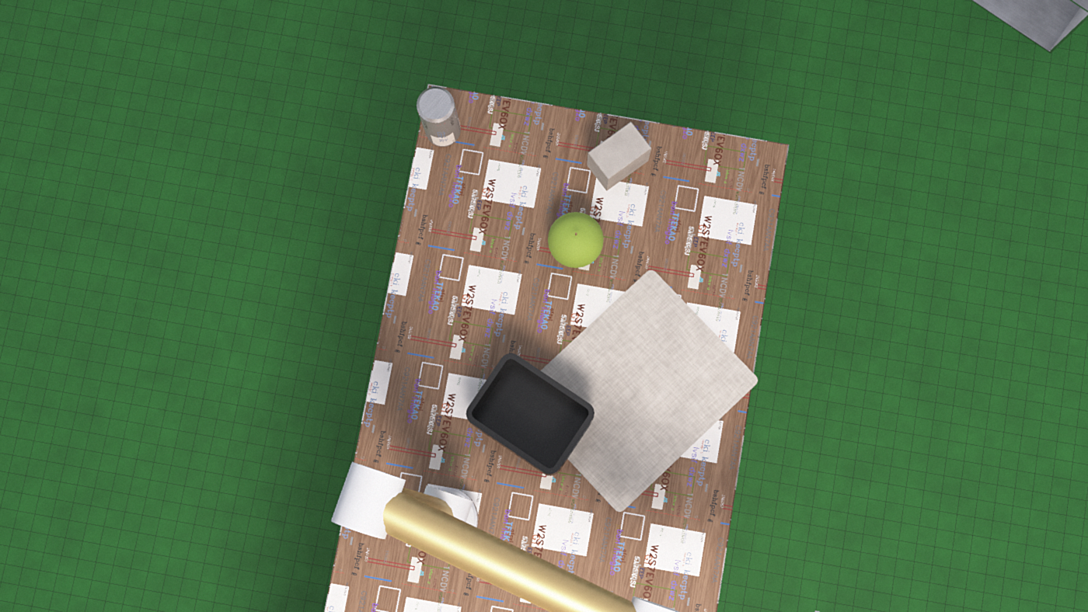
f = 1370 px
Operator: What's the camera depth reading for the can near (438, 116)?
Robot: The range from the camera to the can near (438, 116) is 1.93 m.
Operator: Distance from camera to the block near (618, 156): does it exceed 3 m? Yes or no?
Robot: No.
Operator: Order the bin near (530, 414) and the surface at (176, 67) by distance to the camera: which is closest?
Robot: Of the surface at (176, 67) and the bin near (530, 414), the one nearer the lens is the bin near (530, 414).
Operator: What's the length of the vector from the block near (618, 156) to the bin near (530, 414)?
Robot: The estimated distance from the bin near (530, 414) to the block near (618, 156) is 0.39 m.
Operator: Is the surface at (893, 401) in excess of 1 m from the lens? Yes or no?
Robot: Yes.
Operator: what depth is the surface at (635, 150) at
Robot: The surface at (635, 150) is at a depth of 1.98 m.
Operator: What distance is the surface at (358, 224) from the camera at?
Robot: Judging by eye, the surface at (358, 224) is 2.78 m from the camera.
